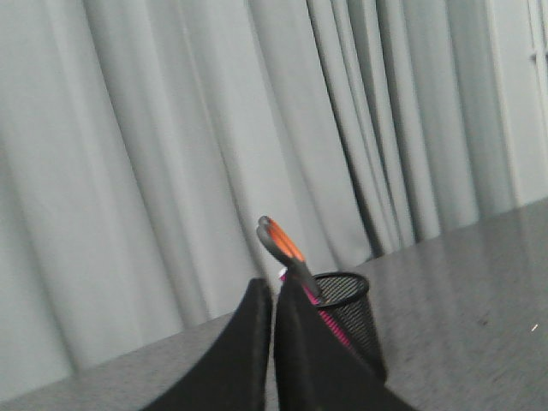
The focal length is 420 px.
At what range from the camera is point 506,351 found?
414 millimetres

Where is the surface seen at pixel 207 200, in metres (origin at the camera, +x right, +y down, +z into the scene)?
(-0.101, 0.019, 0.637)

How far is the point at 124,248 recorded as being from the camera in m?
0.59

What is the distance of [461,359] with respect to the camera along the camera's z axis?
1.377ft

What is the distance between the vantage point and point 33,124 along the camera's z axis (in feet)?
1.82

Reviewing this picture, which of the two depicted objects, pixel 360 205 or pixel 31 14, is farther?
pixel 360 205

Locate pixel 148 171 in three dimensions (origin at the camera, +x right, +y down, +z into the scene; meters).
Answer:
(-0.185, -0.025, 0.621)

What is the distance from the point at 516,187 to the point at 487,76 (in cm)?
25.6

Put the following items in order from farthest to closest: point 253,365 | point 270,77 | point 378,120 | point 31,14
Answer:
point 378,120, point 270,77, point 31,14, point 253,365

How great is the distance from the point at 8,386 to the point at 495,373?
0.56 meters

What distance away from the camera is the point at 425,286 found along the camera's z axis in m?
0.60

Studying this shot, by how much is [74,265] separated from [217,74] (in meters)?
0.34

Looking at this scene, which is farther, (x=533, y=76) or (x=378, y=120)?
(x=533, y=76)

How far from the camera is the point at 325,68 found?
2.415 ft

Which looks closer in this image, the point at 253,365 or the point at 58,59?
the point at 253,365

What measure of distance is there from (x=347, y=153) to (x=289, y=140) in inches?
4.87

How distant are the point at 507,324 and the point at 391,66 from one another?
0.51m

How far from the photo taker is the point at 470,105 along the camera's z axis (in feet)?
3.00

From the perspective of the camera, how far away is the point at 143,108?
62.0 cm

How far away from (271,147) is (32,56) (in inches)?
13.59

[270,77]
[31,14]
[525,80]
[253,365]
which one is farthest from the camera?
[525,80]

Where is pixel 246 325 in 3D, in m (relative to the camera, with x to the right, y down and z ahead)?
(-0.006, 0.028, 0.086)

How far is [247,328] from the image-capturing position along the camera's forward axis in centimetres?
8.5
